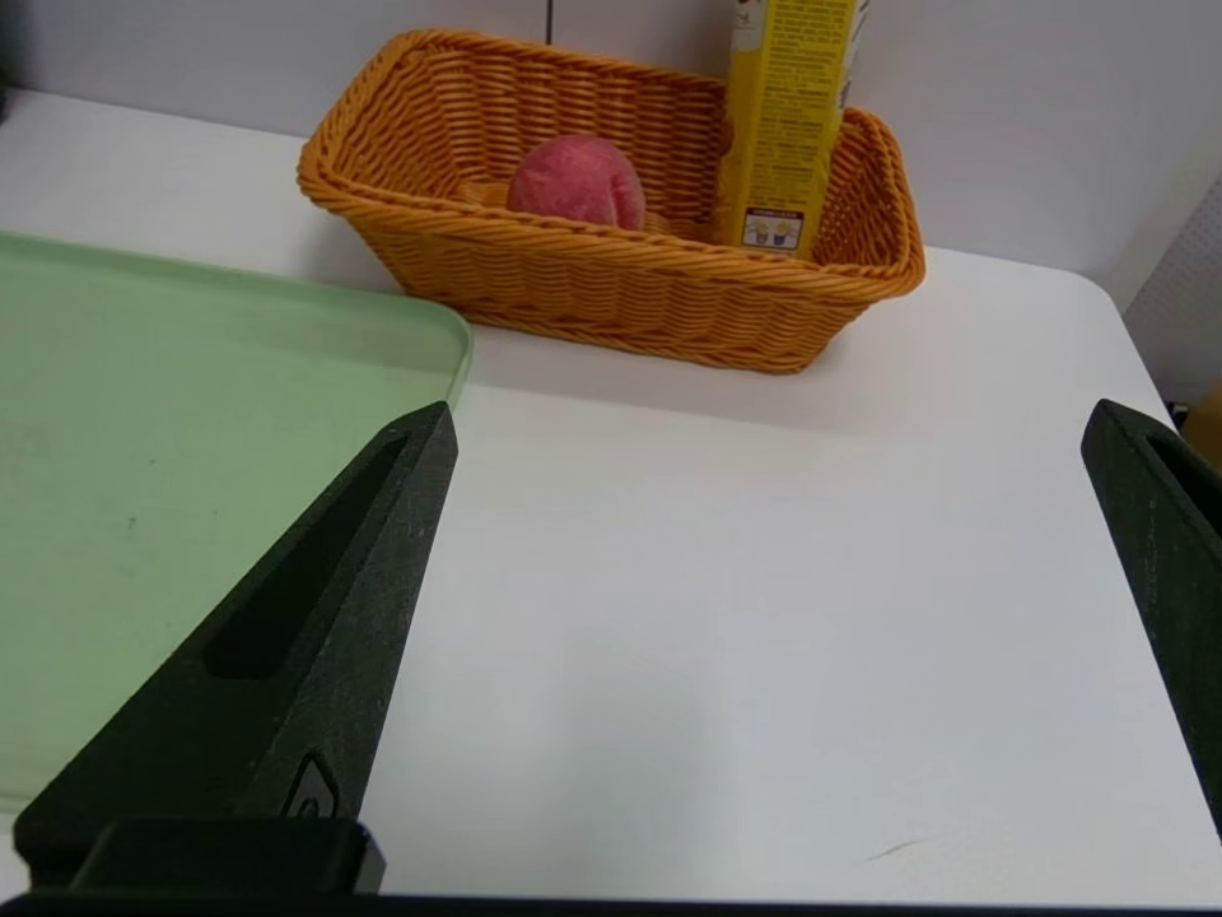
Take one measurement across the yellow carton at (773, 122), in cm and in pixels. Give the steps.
Physical size ≈ 5.7 cm
Opposite edges: (725, 118), (838, 129)
Size in the image = √((838 - 725)² + (129 - 118)²) = 114 px
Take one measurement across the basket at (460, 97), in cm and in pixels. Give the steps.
Physical size ≈ 29.3 cm
Opposite edges: (307, 143), (923, 265)
Size in the image = √((923 - 307)² + (265 - 143)²) = 628 px
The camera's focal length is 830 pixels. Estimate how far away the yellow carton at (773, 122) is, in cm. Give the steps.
Distance = focal length × physical size / size in the image = 830 × 5.7 / 114 = 41.5 cm
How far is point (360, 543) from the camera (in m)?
0.096
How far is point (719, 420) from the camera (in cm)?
43.1
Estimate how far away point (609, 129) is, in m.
0.511
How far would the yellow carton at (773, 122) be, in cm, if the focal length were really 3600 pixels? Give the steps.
Distance = focal length × physical size / size in the image = 3600 × 5.7 / 114 = 180.0 cm
